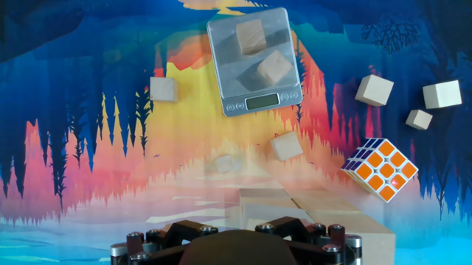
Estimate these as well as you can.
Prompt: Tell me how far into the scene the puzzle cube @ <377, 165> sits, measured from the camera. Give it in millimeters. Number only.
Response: 396

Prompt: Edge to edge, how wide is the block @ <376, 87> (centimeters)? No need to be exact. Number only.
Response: 4

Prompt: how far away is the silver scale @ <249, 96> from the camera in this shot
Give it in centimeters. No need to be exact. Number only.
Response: 44

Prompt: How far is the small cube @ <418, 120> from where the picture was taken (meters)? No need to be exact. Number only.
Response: 0.43

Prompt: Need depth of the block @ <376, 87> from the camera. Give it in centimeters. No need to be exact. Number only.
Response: 42

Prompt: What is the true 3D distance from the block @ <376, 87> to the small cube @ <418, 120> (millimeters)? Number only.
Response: 73

